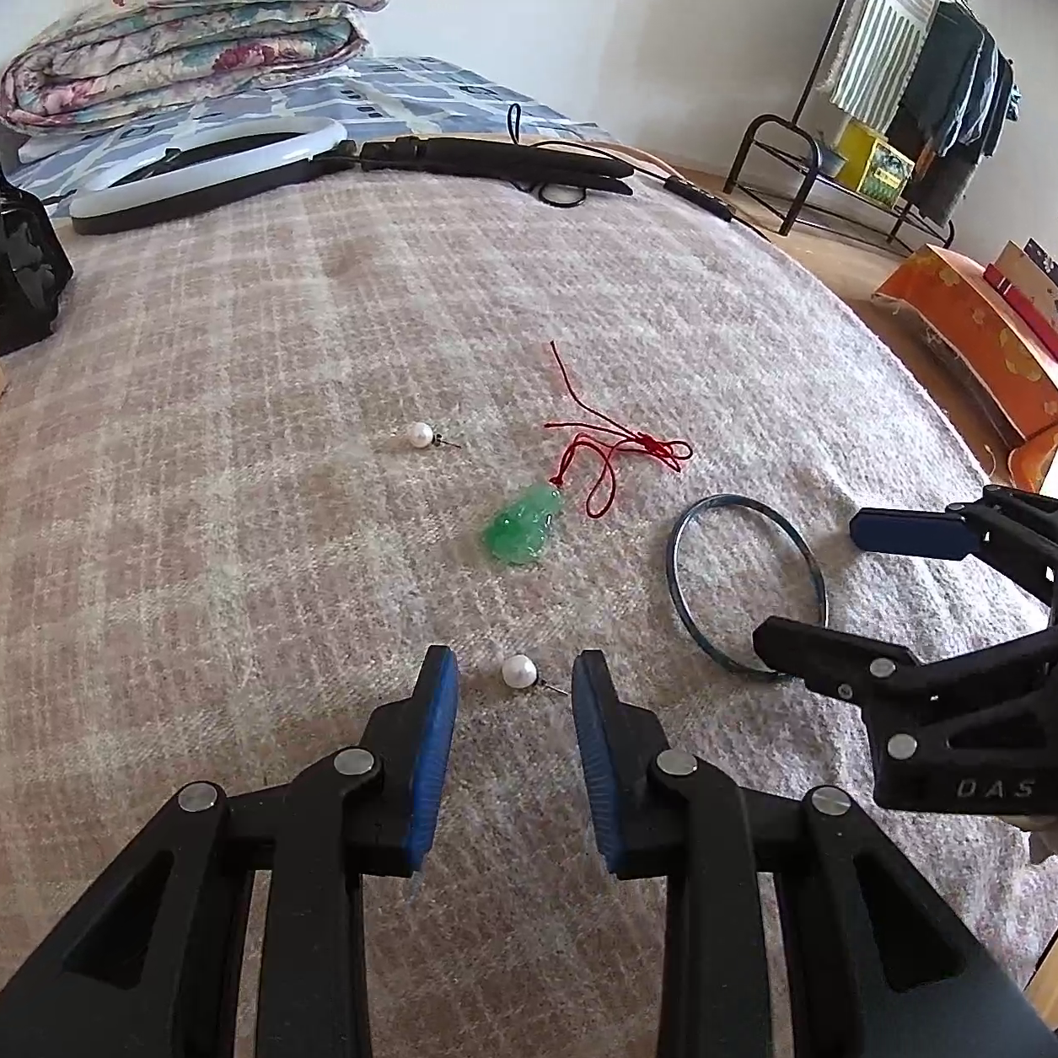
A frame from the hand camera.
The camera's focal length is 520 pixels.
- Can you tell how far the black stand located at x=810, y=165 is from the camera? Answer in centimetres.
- The depth is 116.3 centimetres.
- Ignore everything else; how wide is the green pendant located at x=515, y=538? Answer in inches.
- 0.6 inches
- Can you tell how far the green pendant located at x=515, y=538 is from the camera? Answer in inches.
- Roughly 6.2 inches from the viewpoint.
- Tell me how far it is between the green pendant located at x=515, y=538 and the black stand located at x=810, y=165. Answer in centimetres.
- Approximately 184.4 centimetres.
